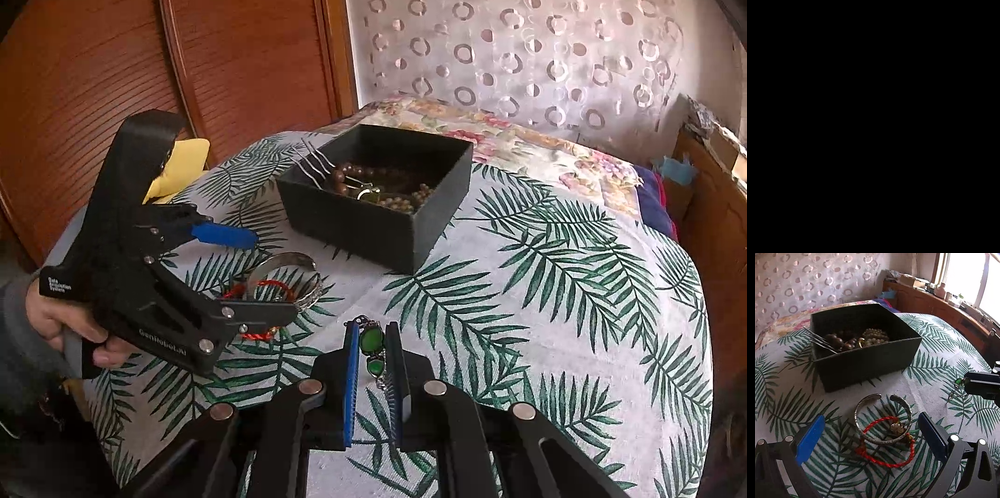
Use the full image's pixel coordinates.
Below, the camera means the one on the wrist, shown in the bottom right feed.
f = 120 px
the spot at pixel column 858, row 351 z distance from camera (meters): 0.105
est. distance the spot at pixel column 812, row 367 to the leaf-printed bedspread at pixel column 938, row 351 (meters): 0.236
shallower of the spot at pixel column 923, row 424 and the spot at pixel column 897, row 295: spot at pixel column 923, row 424
